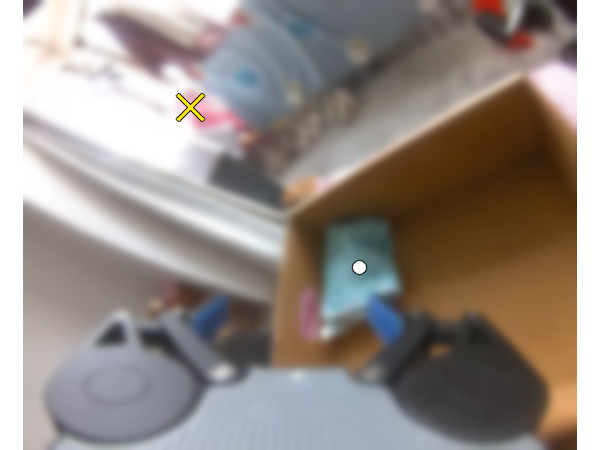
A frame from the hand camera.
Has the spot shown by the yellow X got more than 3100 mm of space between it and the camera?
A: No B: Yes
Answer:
A
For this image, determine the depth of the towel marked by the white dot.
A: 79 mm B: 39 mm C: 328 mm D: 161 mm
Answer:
C
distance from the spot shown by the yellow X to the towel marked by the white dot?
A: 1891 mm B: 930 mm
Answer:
A
